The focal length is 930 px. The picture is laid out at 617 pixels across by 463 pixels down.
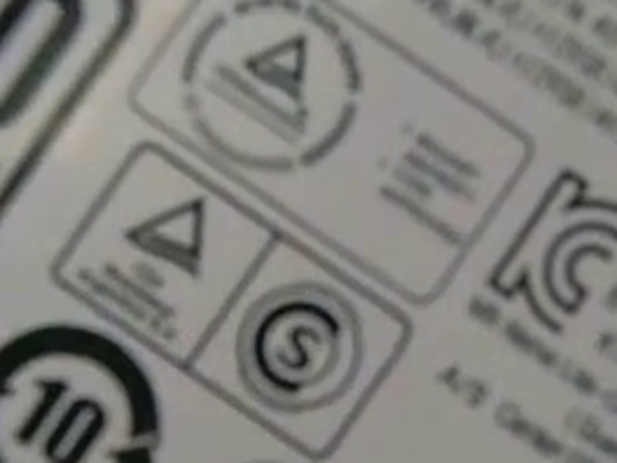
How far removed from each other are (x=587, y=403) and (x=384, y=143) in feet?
0.04

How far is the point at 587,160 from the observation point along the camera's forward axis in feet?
0.10

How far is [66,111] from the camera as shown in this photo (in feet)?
0.11

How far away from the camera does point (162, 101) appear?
0.03 meters

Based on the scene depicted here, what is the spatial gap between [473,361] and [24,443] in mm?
16

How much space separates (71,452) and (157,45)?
15 millimetres

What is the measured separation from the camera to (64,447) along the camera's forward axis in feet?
0.11

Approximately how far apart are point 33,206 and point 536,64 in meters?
0.02

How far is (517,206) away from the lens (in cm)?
3.2

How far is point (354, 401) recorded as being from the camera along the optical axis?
33 millimetres

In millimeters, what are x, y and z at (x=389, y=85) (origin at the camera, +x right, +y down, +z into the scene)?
(3, -5, 33)

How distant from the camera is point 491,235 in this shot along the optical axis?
0.106 ft

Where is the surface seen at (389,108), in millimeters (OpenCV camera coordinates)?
(3, -4, 33)

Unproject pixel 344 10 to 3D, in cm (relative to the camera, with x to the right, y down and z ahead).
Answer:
(0.1, -0.8, 3.4)

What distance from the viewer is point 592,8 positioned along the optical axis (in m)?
0.03

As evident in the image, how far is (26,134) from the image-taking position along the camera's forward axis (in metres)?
0.04

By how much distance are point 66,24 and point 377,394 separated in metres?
0.02
